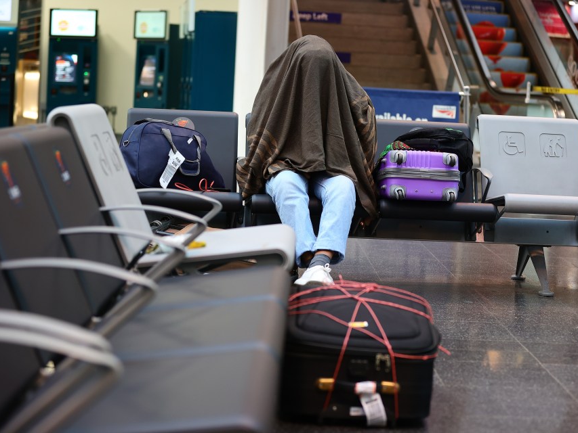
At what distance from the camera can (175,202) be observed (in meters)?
3.84

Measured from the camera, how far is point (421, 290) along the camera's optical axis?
4.20 metres

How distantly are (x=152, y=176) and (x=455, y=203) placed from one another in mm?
1597

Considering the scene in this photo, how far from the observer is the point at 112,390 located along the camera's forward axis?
145 centimetres

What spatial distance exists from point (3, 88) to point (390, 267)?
20.8 feet

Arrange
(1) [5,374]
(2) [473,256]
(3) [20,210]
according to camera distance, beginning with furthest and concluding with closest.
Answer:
(2) [473,256] > (3) [20,210] > (1) [5,374]

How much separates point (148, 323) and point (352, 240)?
14.5 ft

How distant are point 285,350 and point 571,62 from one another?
8.33 meters

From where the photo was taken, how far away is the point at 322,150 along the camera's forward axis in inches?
149

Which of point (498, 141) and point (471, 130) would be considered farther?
point (471, 130)

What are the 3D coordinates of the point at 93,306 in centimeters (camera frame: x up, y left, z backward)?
(-25, 54, -210)

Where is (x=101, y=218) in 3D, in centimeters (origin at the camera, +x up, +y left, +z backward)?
(-1, 59, -242)

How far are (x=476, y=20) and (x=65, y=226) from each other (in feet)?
33.4

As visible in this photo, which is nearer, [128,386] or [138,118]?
[128,386]

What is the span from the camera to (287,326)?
2.21 metres

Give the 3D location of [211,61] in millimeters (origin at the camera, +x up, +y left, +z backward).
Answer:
(1700, 852, -8335)

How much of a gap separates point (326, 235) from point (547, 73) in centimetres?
765

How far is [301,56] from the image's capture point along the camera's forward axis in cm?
385

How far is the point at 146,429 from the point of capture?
1.27m

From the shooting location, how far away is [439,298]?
405cm

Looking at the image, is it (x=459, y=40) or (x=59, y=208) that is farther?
(x=459, y=40)

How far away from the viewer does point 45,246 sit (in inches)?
73.1

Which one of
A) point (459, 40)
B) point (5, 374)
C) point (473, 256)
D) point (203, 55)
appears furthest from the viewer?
point (459, 40)
